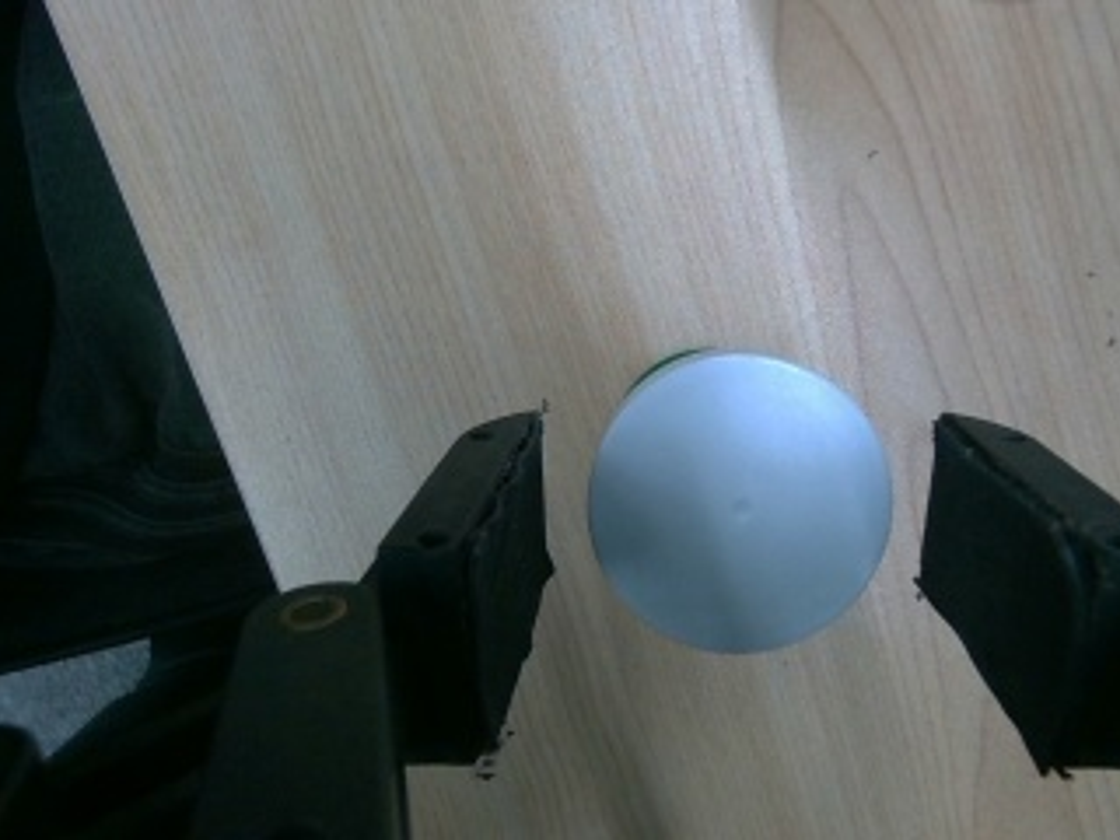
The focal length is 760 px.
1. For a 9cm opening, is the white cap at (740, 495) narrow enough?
yep
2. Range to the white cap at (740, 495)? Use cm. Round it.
10
